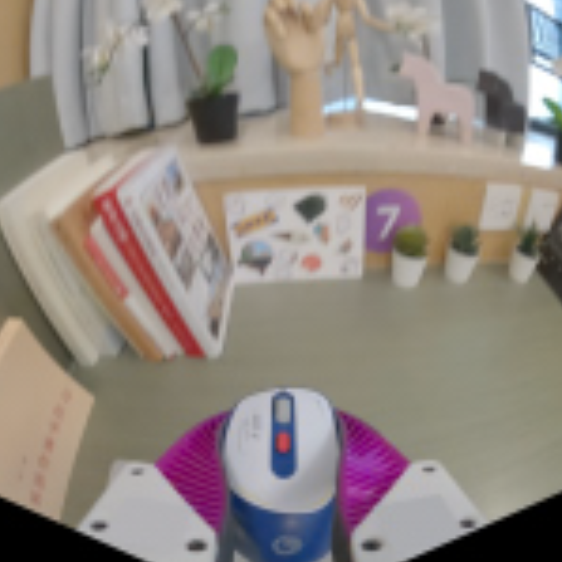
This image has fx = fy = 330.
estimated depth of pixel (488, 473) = 255 millimeters.
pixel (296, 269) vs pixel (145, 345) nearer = Pixel (145, 345).
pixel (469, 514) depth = 60 millimeters.
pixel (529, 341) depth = 392 millimeters.
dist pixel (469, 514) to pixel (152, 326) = 384 millimeters.
